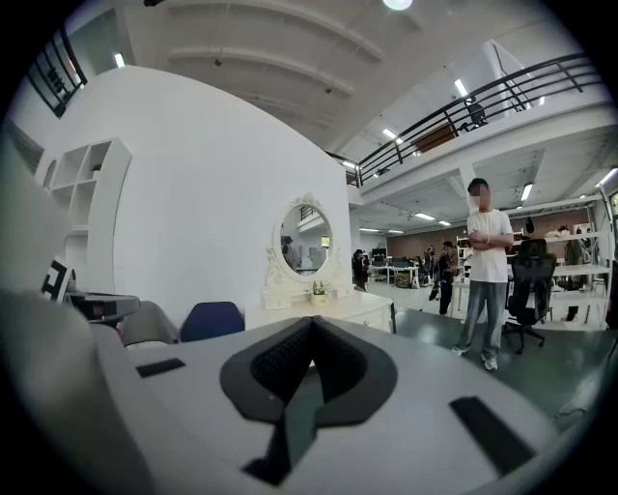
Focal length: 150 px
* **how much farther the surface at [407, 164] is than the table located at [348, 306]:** 134.2 centimetres
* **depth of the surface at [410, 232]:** 557.7 centimetres
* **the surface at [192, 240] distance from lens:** 78.8 centimetres
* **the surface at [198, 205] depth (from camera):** 80.7 centimetres
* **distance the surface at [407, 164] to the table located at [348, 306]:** 281.0 centimetres
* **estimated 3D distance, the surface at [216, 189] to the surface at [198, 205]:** 16.2 centimetres
